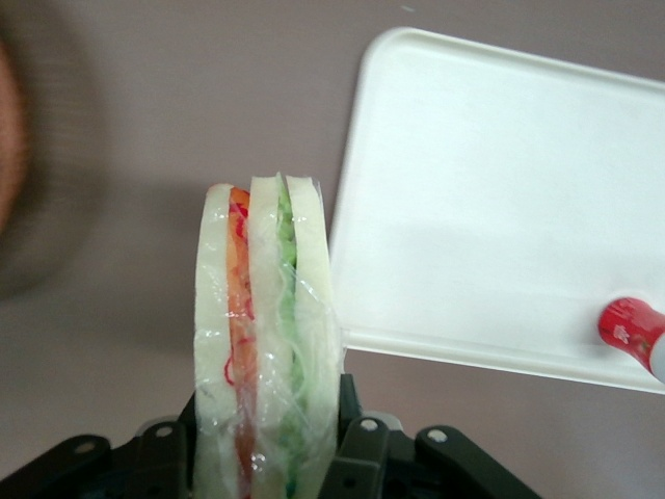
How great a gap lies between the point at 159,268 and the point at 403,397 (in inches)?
10.12

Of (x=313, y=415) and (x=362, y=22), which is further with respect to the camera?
(x=362, y=22)

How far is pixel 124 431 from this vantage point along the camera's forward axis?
0.389 m

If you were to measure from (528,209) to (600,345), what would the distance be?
0.518ft

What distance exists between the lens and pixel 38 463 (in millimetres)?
99

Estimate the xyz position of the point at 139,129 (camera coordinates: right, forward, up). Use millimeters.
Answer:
(-157, 322, 101)

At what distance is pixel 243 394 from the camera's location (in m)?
0.118

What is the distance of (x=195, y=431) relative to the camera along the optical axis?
121 mm

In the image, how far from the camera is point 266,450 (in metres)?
0.114

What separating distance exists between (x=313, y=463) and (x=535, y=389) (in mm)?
353

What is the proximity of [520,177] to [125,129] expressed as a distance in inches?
12.96

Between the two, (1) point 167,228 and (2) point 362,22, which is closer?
(2) point 362,22

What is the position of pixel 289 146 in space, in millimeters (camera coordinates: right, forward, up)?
(-38, 331, 89)

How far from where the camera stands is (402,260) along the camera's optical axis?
357 mm

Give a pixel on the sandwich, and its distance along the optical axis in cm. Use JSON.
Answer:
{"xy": [268, 344], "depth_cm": 12.2}

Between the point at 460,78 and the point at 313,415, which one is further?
the point at 460,78

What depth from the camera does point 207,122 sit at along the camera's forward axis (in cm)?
32.4

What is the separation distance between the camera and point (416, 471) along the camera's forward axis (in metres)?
0.103
